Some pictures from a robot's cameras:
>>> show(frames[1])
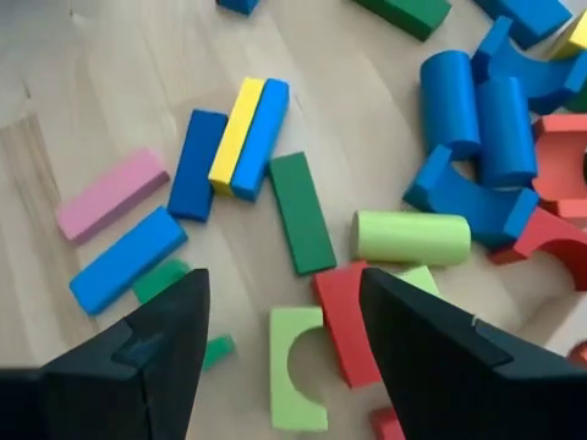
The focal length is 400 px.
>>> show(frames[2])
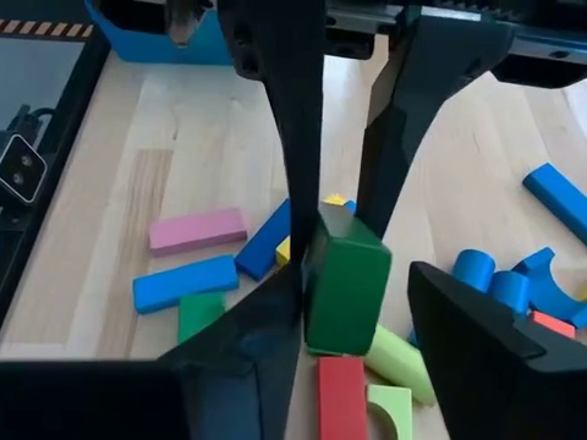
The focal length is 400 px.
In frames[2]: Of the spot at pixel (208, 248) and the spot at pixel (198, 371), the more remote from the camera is the spot at pixel (208, 248).
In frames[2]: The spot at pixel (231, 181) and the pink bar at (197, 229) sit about 6 cm from each other.
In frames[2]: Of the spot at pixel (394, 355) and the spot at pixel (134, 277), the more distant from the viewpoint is the spot at pixel (134, 277).
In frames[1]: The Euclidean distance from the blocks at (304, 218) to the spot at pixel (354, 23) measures 15 cm.
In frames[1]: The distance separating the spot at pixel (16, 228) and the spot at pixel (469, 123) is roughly 30 cm.
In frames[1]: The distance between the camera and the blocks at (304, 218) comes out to 24 cm.
